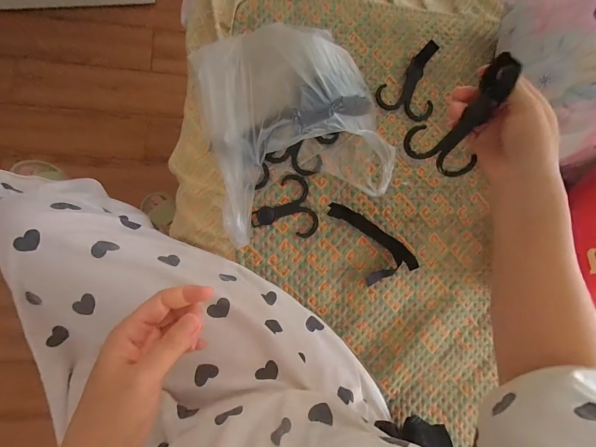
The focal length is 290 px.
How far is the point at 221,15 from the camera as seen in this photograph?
457 millimetres

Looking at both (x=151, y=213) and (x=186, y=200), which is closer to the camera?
(x=186, y=200)

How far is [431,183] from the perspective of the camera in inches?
17.92

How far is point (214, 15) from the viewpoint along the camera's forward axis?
44.9 cm

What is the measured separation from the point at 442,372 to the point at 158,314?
1.429ft

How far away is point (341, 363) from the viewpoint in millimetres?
358

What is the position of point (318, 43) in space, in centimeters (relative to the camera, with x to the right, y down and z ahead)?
(2.8, -24.3, 39.7)

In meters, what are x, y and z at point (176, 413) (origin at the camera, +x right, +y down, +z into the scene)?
(-0.120, 0.188, 0.290)

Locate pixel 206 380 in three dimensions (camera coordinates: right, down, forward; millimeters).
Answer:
(-93, 159, 298)

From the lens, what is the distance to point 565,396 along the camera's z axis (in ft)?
0.679

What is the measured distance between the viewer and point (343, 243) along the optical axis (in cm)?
44.3

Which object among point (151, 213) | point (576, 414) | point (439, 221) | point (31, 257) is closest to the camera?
point (576, 414)

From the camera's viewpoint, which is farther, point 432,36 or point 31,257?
point 432,36

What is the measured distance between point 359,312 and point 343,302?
2.8 centimetres

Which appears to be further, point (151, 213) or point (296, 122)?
point (151, 213)

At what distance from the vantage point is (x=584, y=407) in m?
0.198

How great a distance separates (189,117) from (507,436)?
1.715ft

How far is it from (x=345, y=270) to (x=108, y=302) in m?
0.307

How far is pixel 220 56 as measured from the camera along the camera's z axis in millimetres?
394

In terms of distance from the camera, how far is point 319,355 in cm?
34.5

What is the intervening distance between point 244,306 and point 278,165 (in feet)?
0.692

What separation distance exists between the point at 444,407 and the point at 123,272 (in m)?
0.494

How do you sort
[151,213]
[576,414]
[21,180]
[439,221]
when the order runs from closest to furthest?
[576,414]
[21,180]
[439,221]
[151,213]
